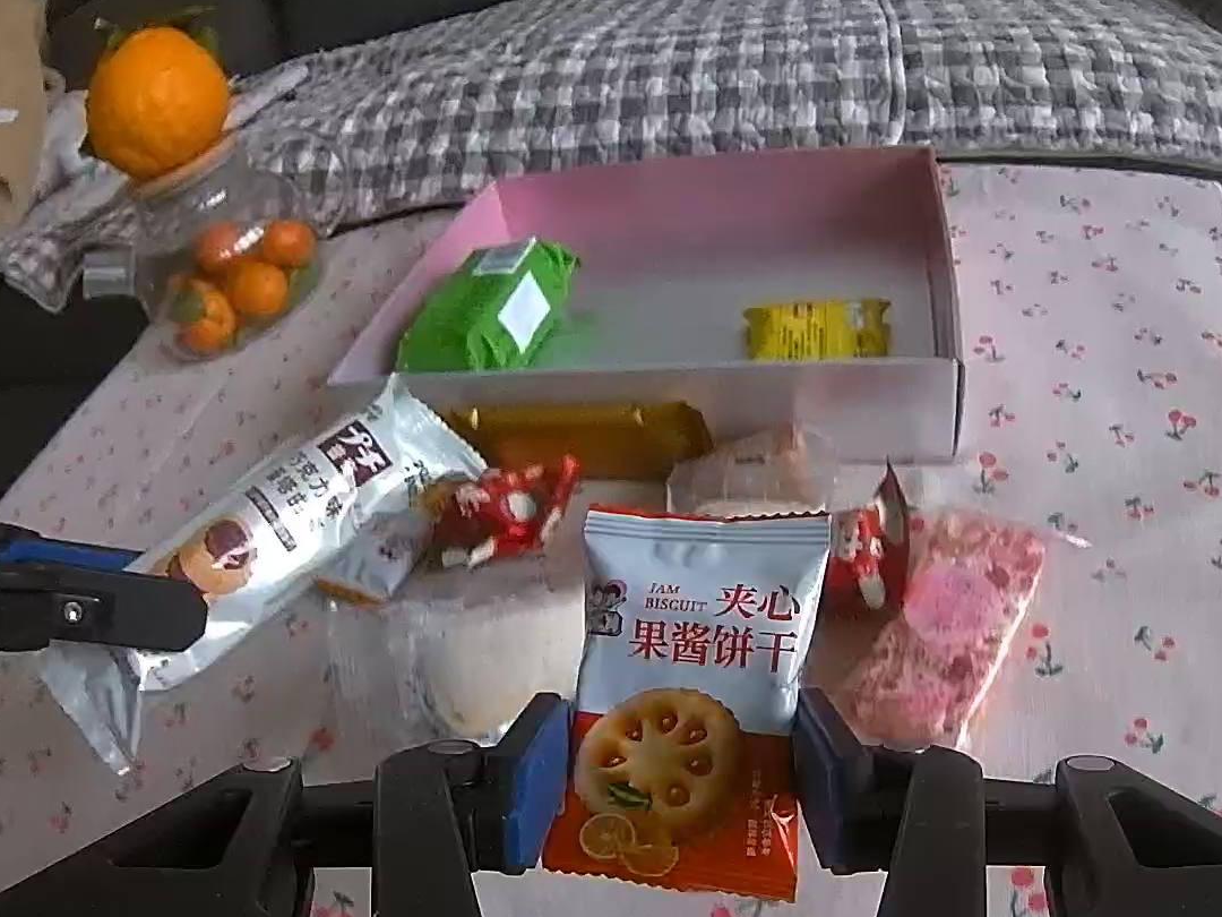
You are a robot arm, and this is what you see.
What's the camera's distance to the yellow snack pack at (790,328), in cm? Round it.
The camera is 33 centimeters from the yellow snack pack at (790,328).
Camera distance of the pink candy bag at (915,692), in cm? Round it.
That's 21 centimeters.
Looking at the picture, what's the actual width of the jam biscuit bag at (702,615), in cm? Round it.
I'd estimate 4 centimeters.
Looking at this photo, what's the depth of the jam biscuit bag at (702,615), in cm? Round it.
About 15 centimeters from the camera.
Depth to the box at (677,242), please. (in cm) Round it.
Its depth is about 45 centimeters.
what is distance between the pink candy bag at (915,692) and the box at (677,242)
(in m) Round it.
My estimate is 0.31 meters.
